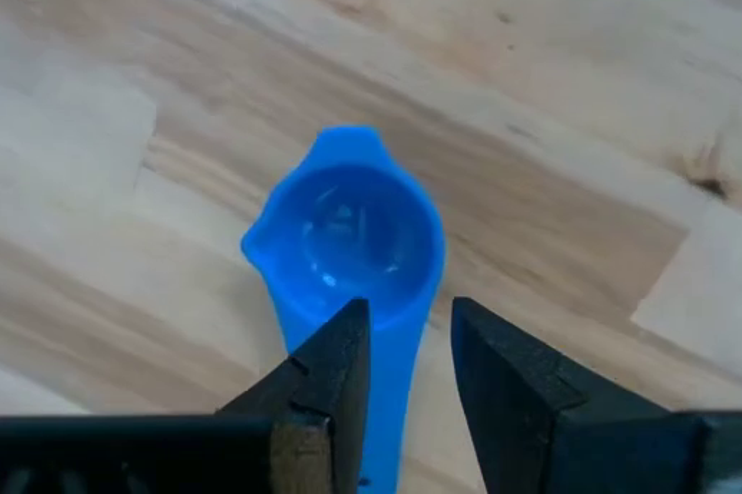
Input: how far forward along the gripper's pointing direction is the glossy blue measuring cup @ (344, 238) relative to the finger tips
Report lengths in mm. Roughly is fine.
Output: 37
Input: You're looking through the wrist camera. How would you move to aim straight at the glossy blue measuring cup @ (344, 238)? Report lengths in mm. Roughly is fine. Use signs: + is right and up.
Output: (-18, 6)
